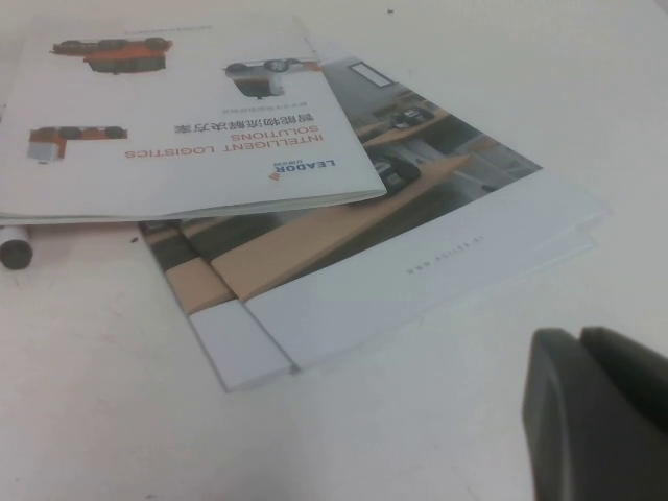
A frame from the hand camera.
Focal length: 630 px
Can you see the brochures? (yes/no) Yes.
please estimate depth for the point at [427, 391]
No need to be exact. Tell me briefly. 265 mm or so.
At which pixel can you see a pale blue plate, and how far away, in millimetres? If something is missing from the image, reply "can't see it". can't see it
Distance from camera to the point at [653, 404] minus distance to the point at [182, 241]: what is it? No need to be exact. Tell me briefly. Roughly -243 mm.
